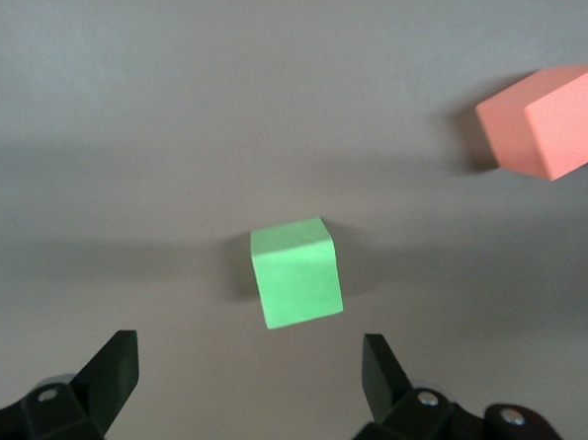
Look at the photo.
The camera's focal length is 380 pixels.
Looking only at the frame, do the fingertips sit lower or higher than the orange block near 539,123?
The fingertips are lower in the frame.

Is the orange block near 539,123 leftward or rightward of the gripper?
Hmm, right.

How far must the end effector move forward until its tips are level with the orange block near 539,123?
Something like 10 centimeters.

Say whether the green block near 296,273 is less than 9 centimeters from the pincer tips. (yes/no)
No

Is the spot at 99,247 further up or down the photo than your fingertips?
The spot at 99,247 is further up in the photo.

